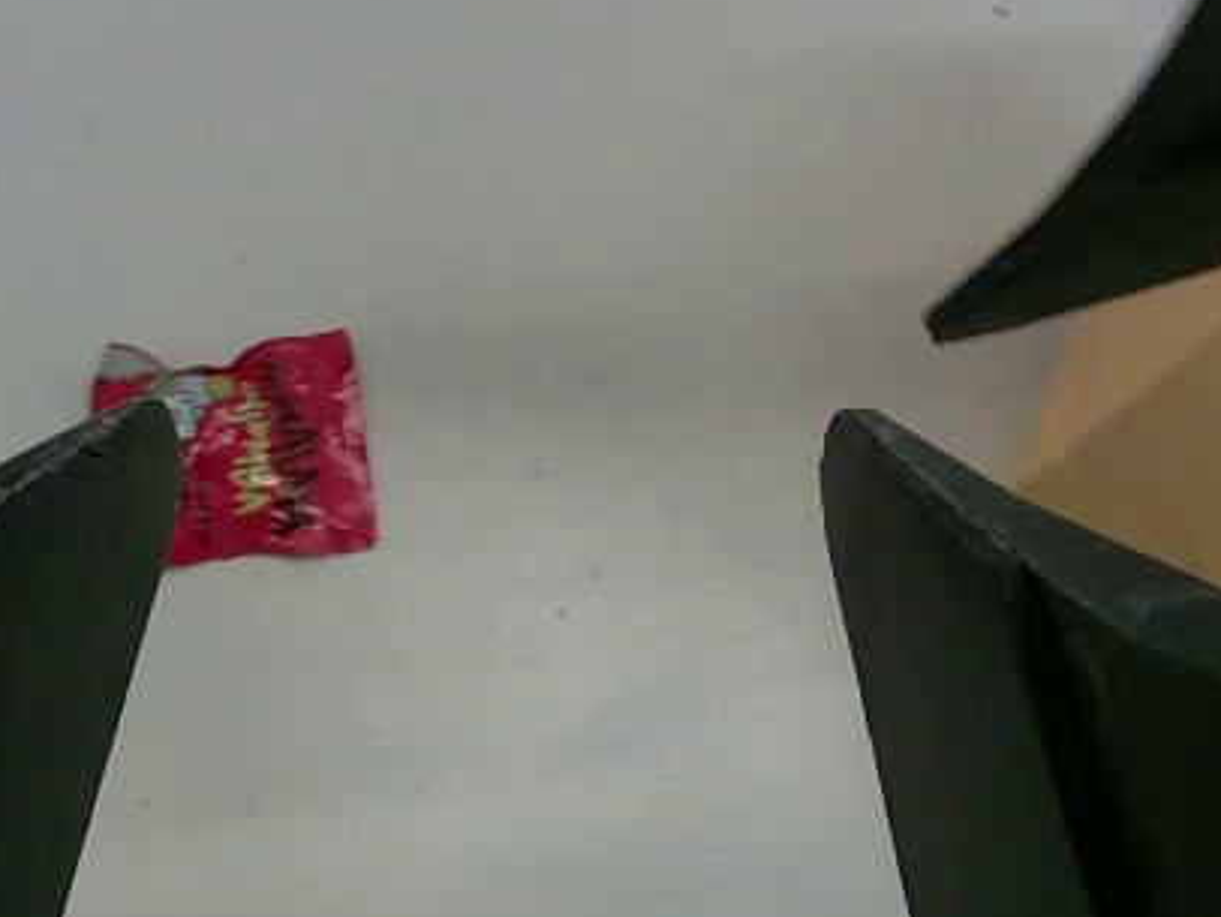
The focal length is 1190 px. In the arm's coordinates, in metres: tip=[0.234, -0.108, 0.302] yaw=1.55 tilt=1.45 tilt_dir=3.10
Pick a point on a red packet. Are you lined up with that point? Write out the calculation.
Red packet: at (269, 422)
Going straight down, the gripper lands at: (383, 805)
Gap right in the picture ≈ -0.054 m
Gap up in the picture ≈ 0.130 m
Picture right, in the arm's axes = (cos(yaw), sin(yaw)) = (cos(1.55), sin(1.55)) = (0.021, 1.000)
Picture up, in the arm's axes = (-sin(yaw), cos(yaw)) = (-1.000, 0.021)
Move = gap right * picture right + gap up * picture up = -0.054 * (0.021, 1.000) + 0.130 * (-1.000, 0.021) = (-0.131, -0.051) m
New position = tip + move = (0.234, -0.108) + (-0.131, -0.051) = (0.103, -0.159) m
Length of the move = sqrt((-0.131)^2 + (-0.051)^2) = 0.141 m
Lined up (within 0.02 m)? 0.141 >= 0.02, so no
